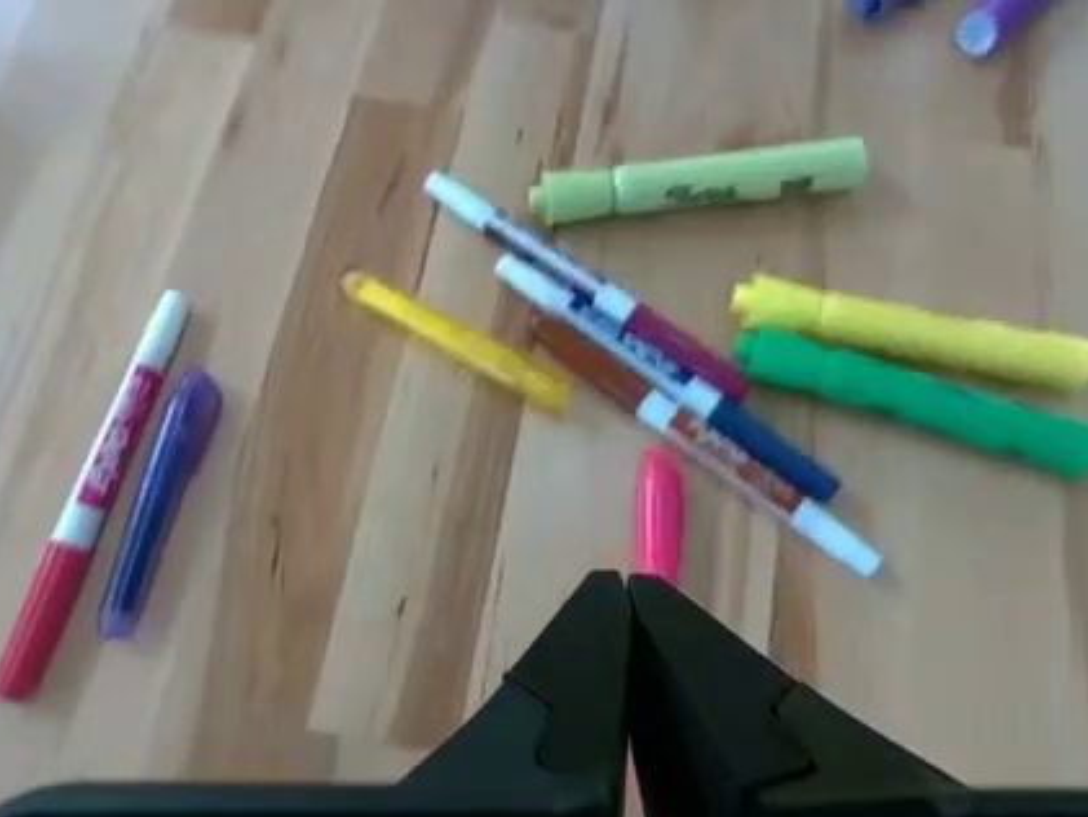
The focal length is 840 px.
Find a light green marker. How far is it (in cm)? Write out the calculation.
Position in the image: (750, 177)
Edge pixels: (530, 200), (866, 162)
Size in pixels = √((866 - 530)² + (200 - 162)²) = 338 px
Actual size ≈ 12.2 cm
Distance = focal length · actual size / size in pixels = 840 · 12.2 / 338 = 30.3 cm
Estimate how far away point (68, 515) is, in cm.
25.0
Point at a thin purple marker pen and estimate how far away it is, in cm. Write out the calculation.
Position in the image: (195, 404)
Edge pixels: (104, 637), (207, 374)
Size in pixels = √((207 - 104)² + (637 - 374)²) = 282 px
Actual size ≈ 8.6 cm
Distance = focal length · actual size / size in pixels = 840 · 8.6 / 282 = 25.6 cm
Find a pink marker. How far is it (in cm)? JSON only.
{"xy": [660, 505], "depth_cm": 26.4}
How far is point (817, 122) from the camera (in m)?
0.325
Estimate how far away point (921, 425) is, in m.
0.275
